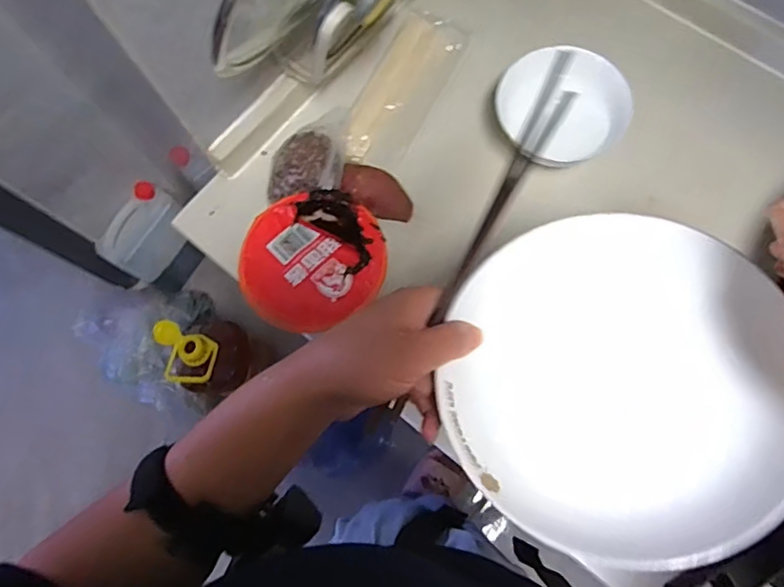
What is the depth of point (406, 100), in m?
0.660
